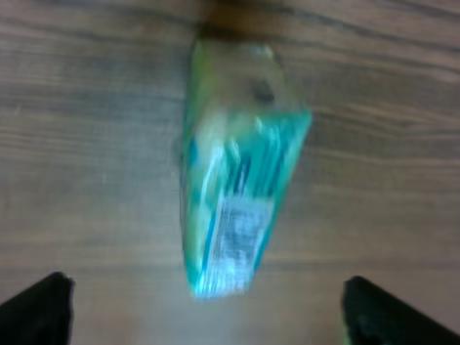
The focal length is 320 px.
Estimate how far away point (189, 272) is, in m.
0.11
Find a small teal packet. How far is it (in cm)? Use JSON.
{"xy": [249, 112], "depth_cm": 7.3}
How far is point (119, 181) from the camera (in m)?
0.15
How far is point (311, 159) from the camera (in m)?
0.14
